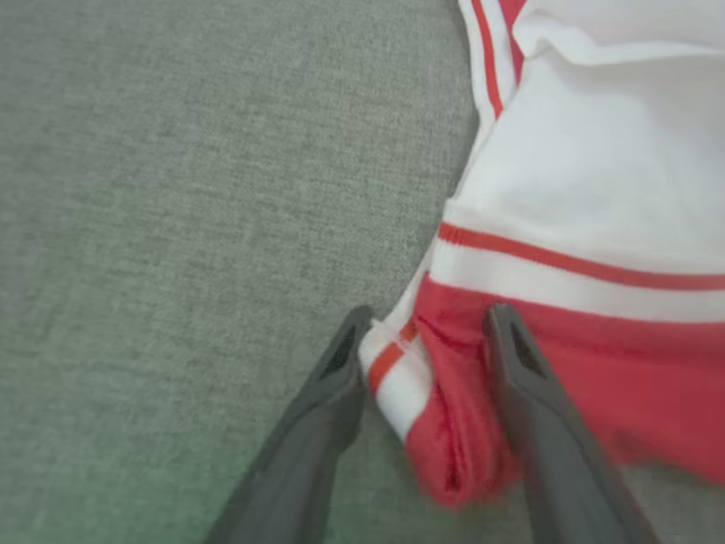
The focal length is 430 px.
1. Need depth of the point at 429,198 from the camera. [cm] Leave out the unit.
11.7
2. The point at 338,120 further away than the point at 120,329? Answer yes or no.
Yes
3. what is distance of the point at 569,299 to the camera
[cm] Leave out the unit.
10.6
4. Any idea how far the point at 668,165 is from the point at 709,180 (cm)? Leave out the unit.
1.5
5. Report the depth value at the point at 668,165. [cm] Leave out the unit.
12.9
